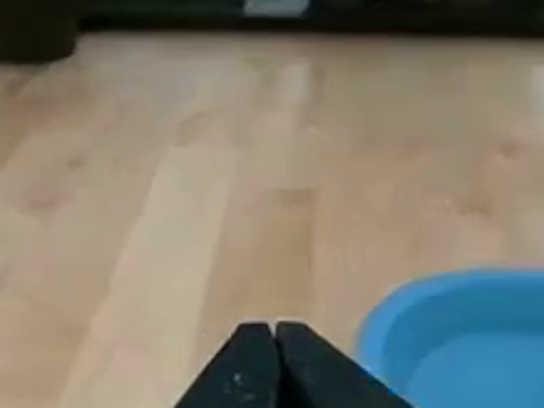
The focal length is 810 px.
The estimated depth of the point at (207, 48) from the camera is 0.687 meters.
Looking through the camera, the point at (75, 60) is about 0.653 meters away.
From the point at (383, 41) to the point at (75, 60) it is 0.260 meters.
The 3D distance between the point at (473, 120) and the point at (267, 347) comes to 0.481 meters.
